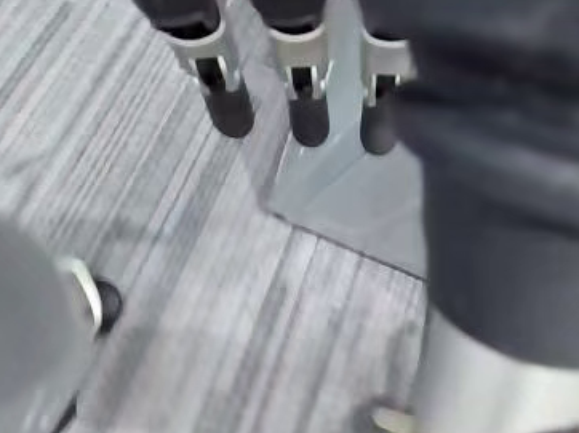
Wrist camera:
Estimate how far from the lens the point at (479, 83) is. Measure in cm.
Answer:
6cm
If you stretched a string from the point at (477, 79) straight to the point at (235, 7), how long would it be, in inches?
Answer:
27in
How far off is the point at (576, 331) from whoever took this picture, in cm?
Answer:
7cm
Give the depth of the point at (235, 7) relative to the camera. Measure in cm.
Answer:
68cm
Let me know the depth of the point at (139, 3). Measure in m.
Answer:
0.09m
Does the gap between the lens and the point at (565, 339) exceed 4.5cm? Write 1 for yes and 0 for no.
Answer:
1
